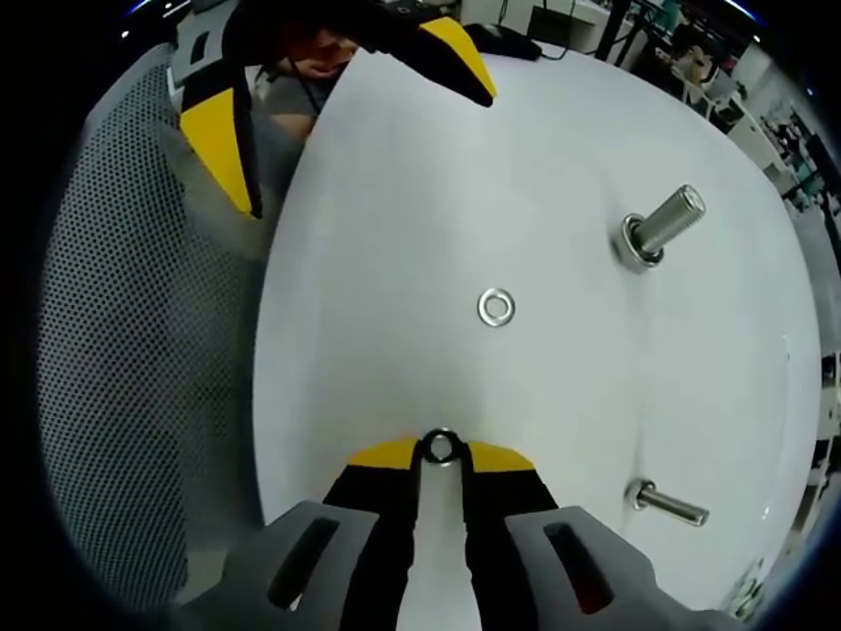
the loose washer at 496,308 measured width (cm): 1.9
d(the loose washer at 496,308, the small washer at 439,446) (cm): 7.2
